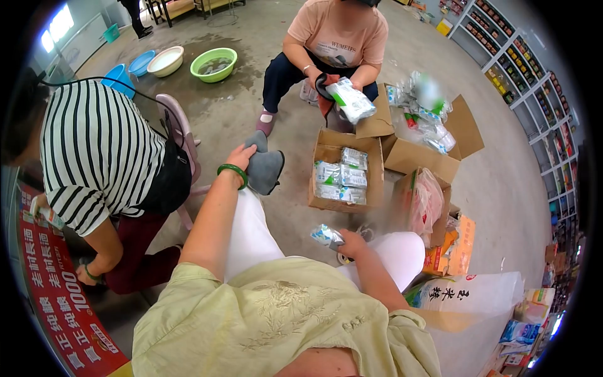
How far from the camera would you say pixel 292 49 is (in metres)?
0.632

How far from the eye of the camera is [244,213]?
1.519 feet

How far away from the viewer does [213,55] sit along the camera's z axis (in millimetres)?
995

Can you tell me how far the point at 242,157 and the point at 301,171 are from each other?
580 millimetres

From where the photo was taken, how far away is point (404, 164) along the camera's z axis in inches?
35.54

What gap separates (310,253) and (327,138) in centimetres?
57.6

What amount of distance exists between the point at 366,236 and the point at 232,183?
68.4cm

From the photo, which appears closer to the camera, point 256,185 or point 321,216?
point 256,185

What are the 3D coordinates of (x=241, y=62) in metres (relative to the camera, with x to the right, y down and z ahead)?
(-0.408, -0.944, 1.185)

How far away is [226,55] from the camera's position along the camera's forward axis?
1.057 meters

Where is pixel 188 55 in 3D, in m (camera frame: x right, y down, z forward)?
(-0.917, -1.143, 1.169)

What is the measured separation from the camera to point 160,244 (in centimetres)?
77.8

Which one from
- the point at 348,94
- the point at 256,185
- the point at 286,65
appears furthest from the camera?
the point at 286,65

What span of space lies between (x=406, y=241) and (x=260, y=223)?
1.345ft

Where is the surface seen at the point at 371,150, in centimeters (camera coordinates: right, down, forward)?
(39.7, -20.1, 94.6)

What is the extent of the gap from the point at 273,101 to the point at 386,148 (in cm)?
60.4

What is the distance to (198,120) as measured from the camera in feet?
3.351

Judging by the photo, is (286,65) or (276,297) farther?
(286,65)

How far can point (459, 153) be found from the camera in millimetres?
849

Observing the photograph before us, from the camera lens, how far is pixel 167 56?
3.309 feet

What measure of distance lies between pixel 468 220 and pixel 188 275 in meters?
1.307

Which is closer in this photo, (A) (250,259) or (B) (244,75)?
(A) (250,259)

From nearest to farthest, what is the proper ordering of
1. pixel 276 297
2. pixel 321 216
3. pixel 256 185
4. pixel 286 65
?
1. pixel 276 297
2. pixel 256 185
3. pixel 286 65
4. pixel 321 216
